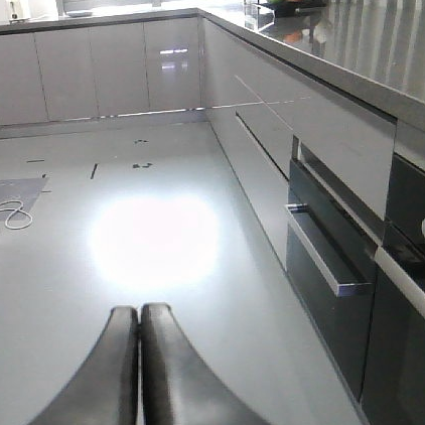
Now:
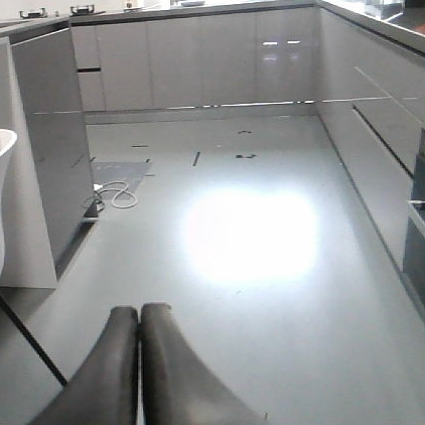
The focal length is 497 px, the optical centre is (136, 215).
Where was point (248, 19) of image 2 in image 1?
[135, 30]
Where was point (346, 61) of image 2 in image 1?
[227, 70]
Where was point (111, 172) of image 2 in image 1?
[4, 191]
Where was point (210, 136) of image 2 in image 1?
[108, 147]
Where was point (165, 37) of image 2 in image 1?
[55, 48]
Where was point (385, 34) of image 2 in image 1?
[256, 44]
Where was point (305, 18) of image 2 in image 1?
[190, 28]
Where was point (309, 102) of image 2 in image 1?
[200, 109]
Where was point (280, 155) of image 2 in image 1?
[175, 163]
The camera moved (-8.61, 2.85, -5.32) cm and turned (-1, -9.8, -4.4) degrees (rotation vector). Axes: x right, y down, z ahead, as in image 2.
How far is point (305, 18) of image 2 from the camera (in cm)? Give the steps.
Match in image 1: (190, 28)
Lens distortion: small
Without the rotation = (190, 28) rotated by (1, 9.8, 4.4) degrees = (295, 19)
Disparity in x = 295 - 305 = -10 px
Pixels from centre = 295 - 136 = 159 px
Depth = (focal length * move right - pixels from centre * move ahead) / disparity = (497 * (-8.61) - 159 * (-5.32)) / (-10) = (-4279.17 - (-845.88)) / (-10) = -3433.29 / (-10) = 343.3 cm
